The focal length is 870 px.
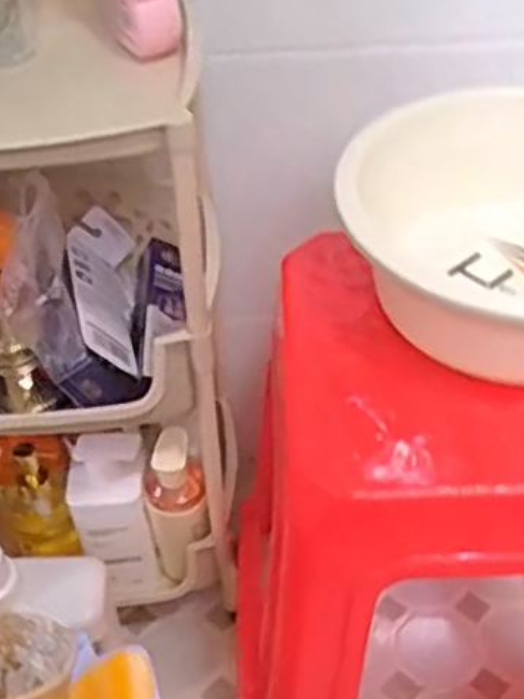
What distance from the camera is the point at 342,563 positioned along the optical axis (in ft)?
1.846

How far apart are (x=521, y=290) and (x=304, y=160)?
12.12 inches

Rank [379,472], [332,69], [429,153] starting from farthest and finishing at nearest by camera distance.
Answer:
1. [332,69]
2. [429,153]
3. [379,472]

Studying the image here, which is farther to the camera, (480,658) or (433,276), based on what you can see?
(480,658)

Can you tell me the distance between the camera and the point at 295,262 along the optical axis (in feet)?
2.314

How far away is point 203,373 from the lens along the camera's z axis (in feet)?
2.365

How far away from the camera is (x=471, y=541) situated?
0.548 metres

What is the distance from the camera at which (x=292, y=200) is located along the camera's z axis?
0.920 metres

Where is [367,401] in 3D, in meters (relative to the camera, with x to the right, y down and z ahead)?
(0.071, 0.036, 0.587)

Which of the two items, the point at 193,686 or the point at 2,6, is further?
the point at 193,686

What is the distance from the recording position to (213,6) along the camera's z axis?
2.637 ft

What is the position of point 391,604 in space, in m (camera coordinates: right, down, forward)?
(0.154, 0.303, 1.005)

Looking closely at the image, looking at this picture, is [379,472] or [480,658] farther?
[480,658]

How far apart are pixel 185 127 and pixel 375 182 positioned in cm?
13.9

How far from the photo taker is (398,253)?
0.671 metres

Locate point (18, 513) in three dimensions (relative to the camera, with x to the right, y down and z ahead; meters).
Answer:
(-0.259, 0.174, 0.913)

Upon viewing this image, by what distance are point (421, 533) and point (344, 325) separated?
0.564 feet

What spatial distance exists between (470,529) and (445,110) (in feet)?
0.962

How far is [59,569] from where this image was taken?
80.5 cm

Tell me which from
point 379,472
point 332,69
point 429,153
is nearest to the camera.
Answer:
point 379,472

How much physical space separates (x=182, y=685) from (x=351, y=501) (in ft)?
1.633

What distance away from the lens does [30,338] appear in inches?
29.75

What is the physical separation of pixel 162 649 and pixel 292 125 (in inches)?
22.76
